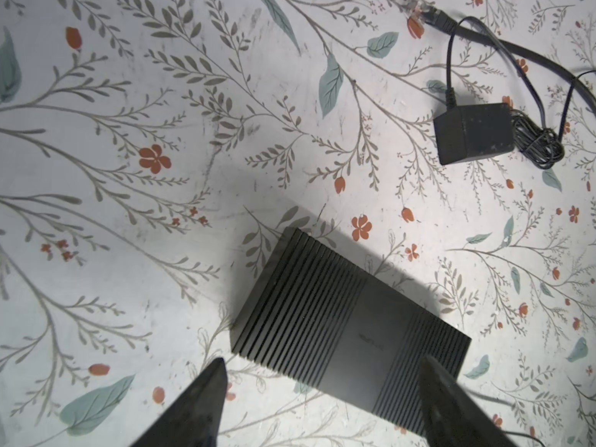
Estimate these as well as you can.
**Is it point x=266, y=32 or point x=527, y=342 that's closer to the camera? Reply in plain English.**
Should be point x=266, y=32.

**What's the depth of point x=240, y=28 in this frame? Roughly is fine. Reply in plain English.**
159 mm.

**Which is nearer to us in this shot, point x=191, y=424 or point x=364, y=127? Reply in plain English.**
Point x=191, y=424 sits closer.

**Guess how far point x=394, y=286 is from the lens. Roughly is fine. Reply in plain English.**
It's 180 mm away.

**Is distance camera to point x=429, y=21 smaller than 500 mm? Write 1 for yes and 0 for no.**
1

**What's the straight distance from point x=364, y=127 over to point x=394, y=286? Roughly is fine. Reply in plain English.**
About 108 mm, straight-line.

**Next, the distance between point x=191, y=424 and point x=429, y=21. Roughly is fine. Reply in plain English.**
roughly 258 mm

